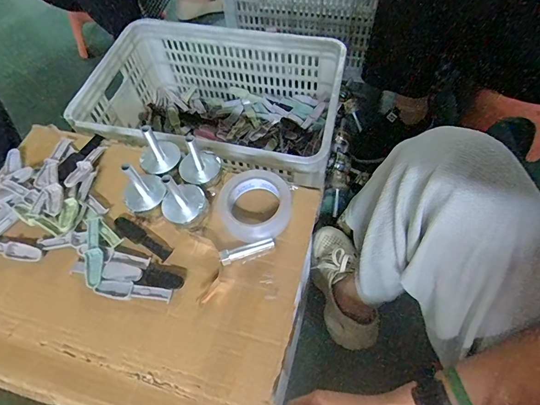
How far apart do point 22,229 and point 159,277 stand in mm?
235

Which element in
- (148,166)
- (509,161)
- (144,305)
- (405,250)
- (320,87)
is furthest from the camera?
(320,87)

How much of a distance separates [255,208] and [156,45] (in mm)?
614

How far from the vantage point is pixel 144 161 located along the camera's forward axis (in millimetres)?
554

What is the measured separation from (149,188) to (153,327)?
196mm

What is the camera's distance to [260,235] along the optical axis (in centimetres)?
51.2

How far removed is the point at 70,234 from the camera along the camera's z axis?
0.534 m

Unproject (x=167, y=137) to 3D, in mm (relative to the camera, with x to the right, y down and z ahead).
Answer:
(-189, -121, 671)

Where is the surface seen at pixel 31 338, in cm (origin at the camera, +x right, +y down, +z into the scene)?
(-30.4, 17.3, 47.4)

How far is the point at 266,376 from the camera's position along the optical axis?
432 mm

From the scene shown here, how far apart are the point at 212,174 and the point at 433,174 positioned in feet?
1.028

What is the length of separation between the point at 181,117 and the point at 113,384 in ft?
2.186

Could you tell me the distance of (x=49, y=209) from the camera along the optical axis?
1.742 feet

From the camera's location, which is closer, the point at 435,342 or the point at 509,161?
the point at 509,161

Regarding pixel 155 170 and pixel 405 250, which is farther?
pixel 155 170

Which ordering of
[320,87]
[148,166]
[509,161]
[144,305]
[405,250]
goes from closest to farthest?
[509,161]
[405,250]
[144,305]
[148,166]
[320,87]

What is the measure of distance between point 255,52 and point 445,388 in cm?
76.8

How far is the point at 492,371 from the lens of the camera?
0.381 metres

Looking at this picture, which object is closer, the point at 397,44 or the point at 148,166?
the point at 148,166

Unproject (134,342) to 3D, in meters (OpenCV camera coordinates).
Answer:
(-0.171, 0.177, 0.464)

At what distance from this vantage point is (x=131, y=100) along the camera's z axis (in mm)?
901

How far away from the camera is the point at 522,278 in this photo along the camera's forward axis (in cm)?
36.9

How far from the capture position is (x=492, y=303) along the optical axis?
0.390m
